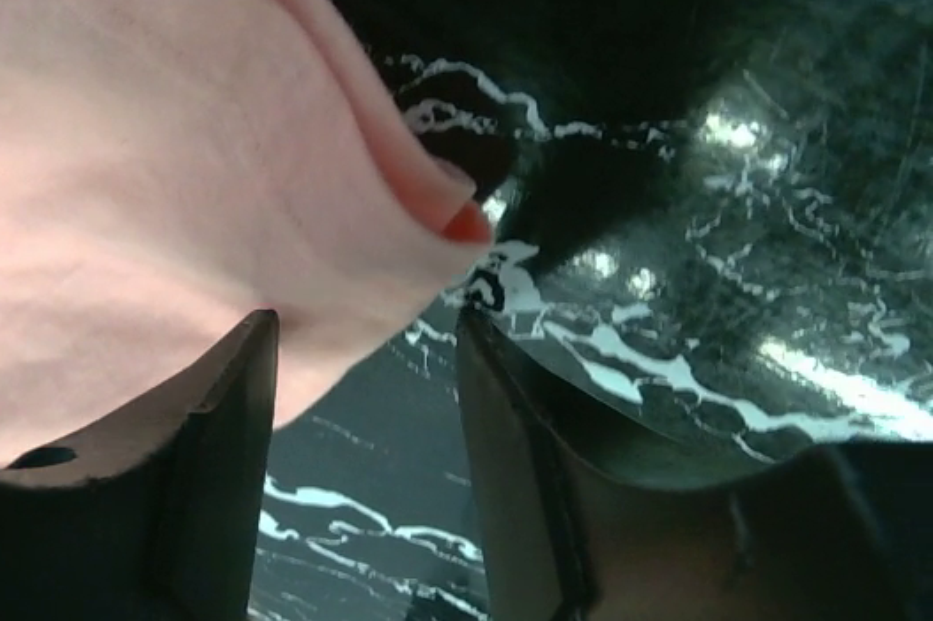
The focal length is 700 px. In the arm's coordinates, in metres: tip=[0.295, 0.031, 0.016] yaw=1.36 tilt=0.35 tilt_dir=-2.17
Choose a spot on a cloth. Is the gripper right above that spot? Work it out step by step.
Cloth: pixel (101, 133)
Where the gripper would land: (370, 319)
Gap right in the picture ≈ -0.053 m
Gap up in the picture ≈ 0.040 m
Picture right, in the arm's axes = (cos(yaw), sin(yaw)) = (cos(1.36), sin(1.36)) = (0.209, 0.978)
Picture up, in the arm's axes = (-sin(yaw), cos(yaw)) = (-0.978, 0.209)
Move = gap right * picture right + gap up * picture up = -0.053 * (0.209, 0.978) + 0.040 * (-0.978, 0.209) = (-0.050, -0.043) m
Goal = tip + move = (0.295, 0.031) + (-0.050, -0.043) = (0.245, -0.012) m
Distance to move = sqrt((-0.050)^2 + (-0.043)^2) = 0.066 m
Lined up (within 0.02 m)? 0.066 >= 0.02, so no
